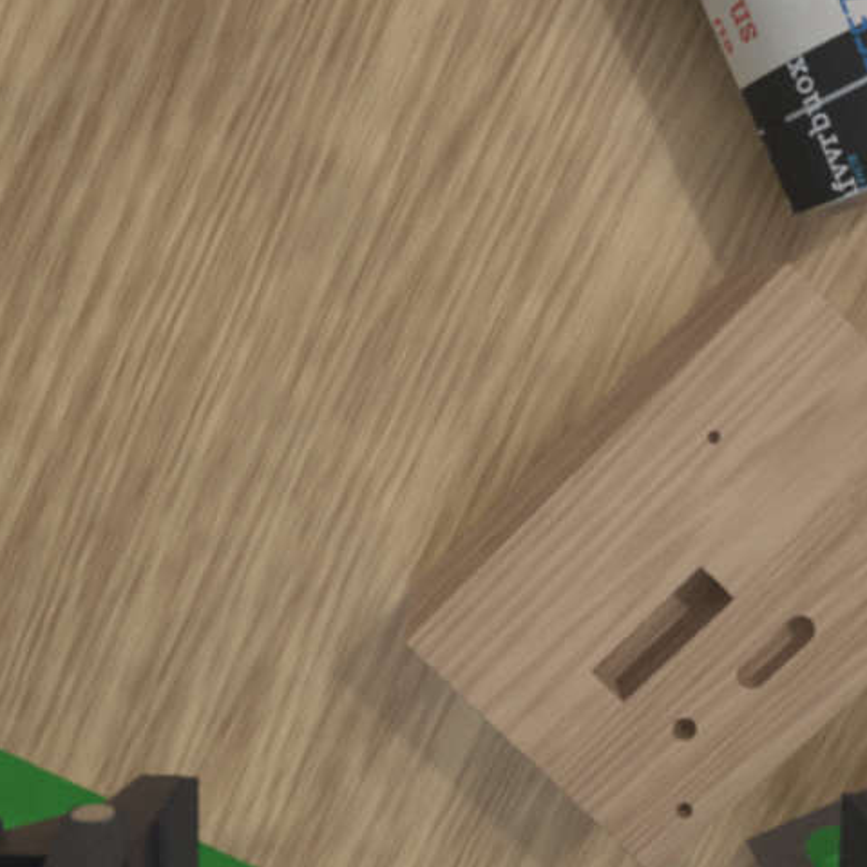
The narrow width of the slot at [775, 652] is 1.0cm.
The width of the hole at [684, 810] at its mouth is 0.6cm.
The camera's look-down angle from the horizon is 82 degrees.
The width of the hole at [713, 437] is 0.4cm.
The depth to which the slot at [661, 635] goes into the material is 2.1cm.
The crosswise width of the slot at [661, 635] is 1.5cm.
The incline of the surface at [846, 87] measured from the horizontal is 26 degrees.
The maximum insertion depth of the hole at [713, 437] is 0.4cm.
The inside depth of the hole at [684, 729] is 0.8cm.
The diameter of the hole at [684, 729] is 0.8cm.
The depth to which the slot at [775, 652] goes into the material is 1.0cm.
